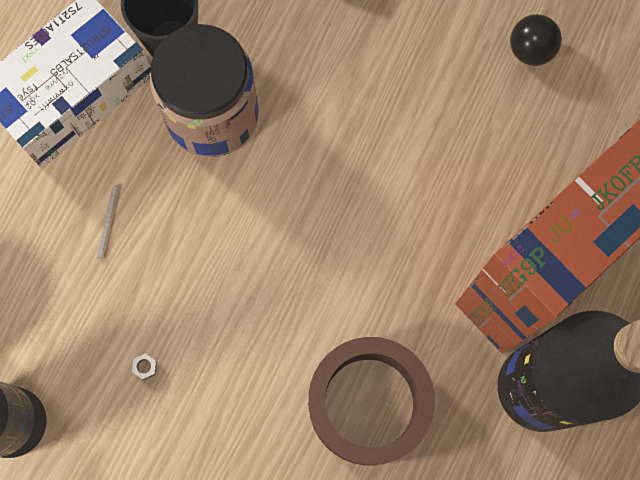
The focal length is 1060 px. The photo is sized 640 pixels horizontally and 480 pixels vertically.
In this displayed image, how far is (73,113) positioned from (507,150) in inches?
15.19

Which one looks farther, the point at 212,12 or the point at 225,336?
the point at 212,12

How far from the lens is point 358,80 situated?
977 mm

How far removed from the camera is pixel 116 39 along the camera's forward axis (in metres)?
0.918

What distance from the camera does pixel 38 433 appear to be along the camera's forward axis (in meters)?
0.889

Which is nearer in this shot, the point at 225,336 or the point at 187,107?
the point at 187,107

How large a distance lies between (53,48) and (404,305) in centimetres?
37.7

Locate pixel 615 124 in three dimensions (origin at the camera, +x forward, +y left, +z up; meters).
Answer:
(0.968, -0.269, 0.105)

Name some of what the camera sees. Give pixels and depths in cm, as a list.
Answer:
- nut (139, 361): 91.3 cm

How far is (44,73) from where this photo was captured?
0.911 meters

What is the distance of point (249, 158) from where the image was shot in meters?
0.960

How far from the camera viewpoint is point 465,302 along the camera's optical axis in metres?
0.893

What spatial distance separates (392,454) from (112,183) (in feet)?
1.135

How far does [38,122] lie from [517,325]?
432 mm

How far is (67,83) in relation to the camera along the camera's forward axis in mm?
909

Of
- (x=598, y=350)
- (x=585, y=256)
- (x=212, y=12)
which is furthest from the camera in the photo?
(x=212, y=12)

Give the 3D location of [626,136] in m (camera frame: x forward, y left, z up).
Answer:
(0.740, -0.213, 0.072)

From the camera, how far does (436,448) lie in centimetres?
90.4
